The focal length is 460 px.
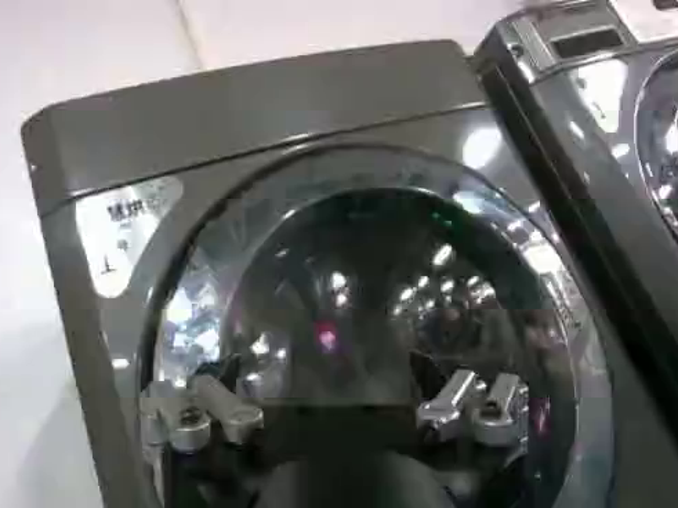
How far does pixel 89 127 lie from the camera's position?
54.3 cm

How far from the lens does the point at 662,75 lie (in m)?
0.848

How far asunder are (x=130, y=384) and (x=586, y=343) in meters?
0.550

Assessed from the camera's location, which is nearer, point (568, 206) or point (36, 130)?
point (36, 130)

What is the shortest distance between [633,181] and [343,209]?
495 millimetres

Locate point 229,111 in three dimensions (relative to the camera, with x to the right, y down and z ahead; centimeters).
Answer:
(-14.4, -18.8, 59.5)

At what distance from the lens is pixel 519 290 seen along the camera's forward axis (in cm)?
61.9

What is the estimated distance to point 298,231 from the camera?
0.553 m

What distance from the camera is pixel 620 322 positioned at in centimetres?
72.4

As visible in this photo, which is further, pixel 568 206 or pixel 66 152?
pixel 568 206

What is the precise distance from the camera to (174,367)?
18.30 inches

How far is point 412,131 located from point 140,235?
40.1cm

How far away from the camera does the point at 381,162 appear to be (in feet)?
2.007

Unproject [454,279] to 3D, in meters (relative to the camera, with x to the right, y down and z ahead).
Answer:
(0.155, 0.035, 0.626)

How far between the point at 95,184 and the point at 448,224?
1.471 ft

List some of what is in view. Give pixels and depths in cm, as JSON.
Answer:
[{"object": "dryer door", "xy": [363, 311], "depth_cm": 57.5}]

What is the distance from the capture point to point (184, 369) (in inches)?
18.32
